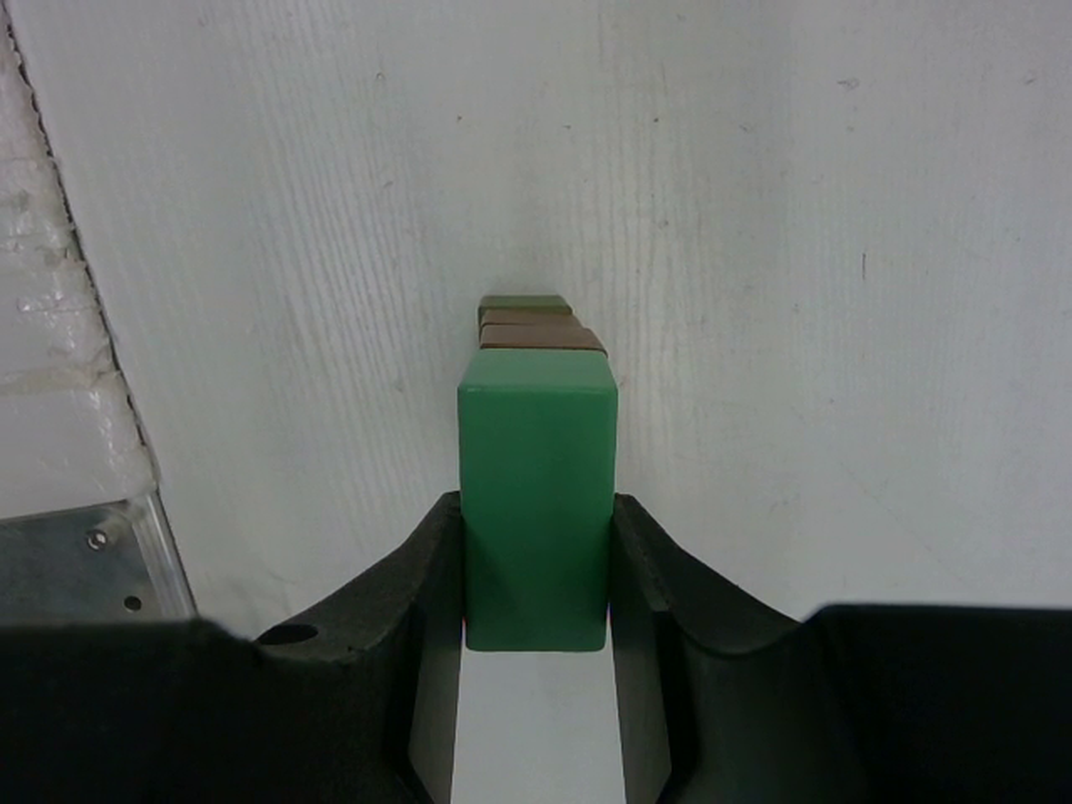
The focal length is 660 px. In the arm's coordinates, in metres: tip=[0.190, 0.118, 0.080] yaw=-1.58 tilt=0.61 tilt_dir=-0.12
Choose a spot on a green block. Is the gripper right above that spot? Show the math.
Green block: pixel (538, 409)
Going straight down, the gripper lands at: (543, 491)
Offset right in the image ≈ -0.002 m
Offset up in the image ≈ 0.026 m
Image right, in the arm's axes = (cos(yaw), sin(yaw)) = (cos(-1.58), sin(-1.58)) = (-0.009, -1.000)
Image up, in the arm's axes = (-sin(yaw), cos(yaw)) = (1.000, -0.009)
Move = offset right × image right + offset up × image up = -0.002 × (-0.009, -1.000) + 0.026 × (1.000, -0.009) = (0.026, 0.002) m
Target = tip + move = (0.190, 0.118) + (0.026, 0.002) = (0.216, 0.120) m
Distance to move = √(0.026² + 0.002²) = 0.026 m
Lined up (within 0.02 m)? 0.026 ≥ 0.02, so no
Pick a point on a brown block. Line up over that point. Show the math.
Brown block: pixel (526, 339)
Going straight down, the gripper lands at: (543, 491)
Offset right in the image ≈ -0.002 m
Offset up in the image ≈ 0.032 m
Image right, in the arm's axes = (cos(yaw), sin(yaw)) = (cos(-1.58), sin(-1.58)) = (-0.009, -1.000)
Image up, in the arm's axes = (-sin(yaw), cos(yaw)) = (1.000, -0.009)
Move = offset right × image right + offset up × image up = -0.002 × (-0.009, -1.000) + 0.032 × (1.000, -0.009) = (0.032, 0.002) m
Target = tip + move = (0.190, 0.118) + (0.032, 0.002) = (0.222, 0.120) m
Distance to move = √(0.032² + 0.002²) = 0.032 m
Lined up already (within 0.02 m)? 0.032 ≥ 0.02, so no
